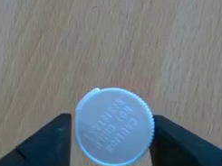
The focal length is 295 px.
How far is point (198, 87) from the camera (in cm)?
15.5
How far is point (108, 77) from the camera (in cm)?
15.9
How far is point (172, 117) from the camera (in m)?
0.16
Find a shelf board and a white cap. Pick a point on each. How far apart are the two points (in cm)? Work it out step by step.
Shelf board: pixel (200, 20), depth: about 15.4 cm
White cap: pixel (113, 127), depth: about 9.8 cm
Difference across the image: about 7.0 cm
Depth difference = 15.4 - 9.8 = 5.6 cm
Total distance = sqrt(difference across the image^2 + depth difference^2) = sqrt(7.0^2 + 5.6^2) = 9.0 cm
